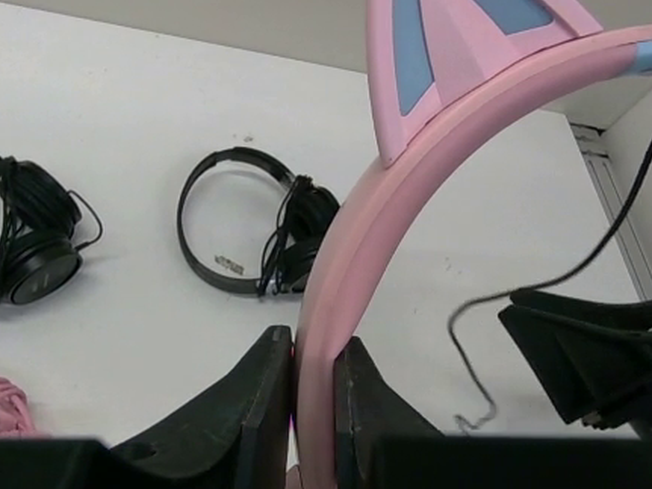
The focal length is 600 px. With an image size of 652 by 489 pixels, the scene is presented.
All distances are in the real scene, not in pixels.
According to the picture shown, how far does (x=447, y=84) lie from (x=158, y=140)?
0.56 m

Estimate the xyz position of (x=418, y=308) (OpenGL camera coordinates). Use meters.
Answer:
(0.100, -0.069, -0.642)

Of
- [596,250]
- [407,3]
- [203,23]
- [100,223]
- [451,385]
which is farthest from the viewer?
[596,250]

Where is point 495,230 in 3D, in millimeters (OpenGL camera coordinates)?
(213, 17, -745)

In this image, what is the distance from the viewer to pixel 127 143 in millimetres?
620

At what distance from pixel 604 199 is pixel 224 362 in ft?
2.12

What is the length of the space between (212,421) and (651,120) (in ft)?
3.23

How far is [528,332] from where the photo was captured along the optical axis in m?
0.37

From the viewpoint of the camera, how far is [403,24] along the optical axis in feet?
0.39

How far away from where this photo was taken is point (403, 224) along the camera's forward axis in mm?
123

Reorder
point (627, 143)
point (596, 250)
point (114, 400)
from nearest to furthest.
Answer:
point (114, 400), point (596, 250), point (627, 143)

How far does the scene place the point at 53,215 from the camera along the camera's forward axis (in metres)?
0.49

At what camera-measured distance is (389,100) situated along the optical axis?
0.12 meters

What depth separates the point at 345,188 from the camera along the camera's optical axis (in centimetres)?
69.3

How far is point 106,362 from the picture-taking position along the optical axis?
0.50 meters

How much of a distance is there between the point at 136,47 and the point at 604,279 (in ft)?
2.12

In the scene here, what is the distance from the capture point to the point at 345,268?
121mm

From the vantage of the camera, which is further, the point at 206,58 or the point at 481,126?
the point at 206,58

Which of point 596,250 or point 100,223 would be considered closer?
point 100,223

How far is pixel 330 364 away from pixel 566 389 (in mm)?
282

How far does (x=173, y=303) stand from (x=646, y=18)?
0.70 meters

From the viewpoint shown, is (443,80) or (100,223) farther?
(100,223)

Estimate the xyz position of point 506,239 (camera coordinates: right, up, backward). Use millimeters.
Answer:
(226, 5, -744)
